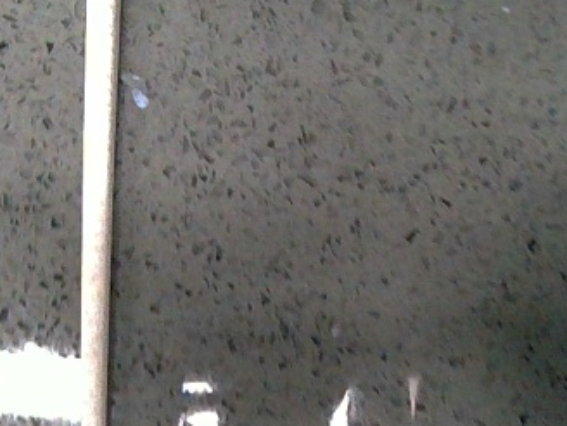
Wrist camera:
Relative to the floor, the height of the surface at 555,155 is 0.000 meters.
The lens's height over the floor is 0.160 meters.
